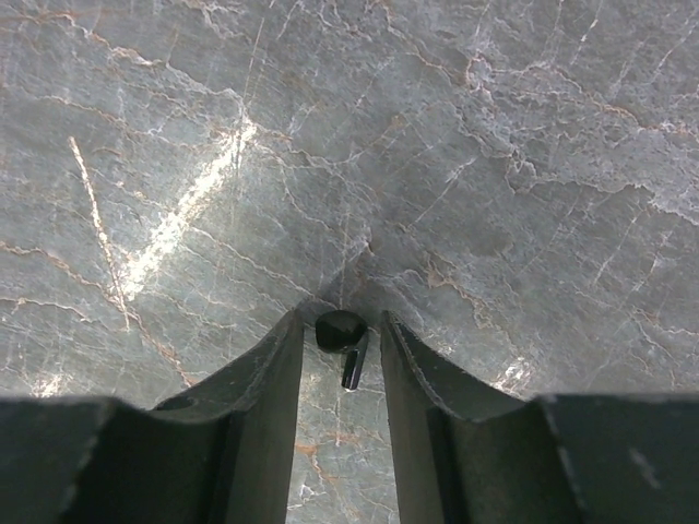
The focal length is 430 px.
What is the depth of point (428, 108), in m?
0.137
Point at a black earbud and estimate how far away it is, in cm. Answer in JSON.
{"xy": [341, 330], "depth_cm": 14.8}
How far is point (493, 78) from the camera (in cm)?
13.5
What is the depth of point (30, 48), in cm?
13.3
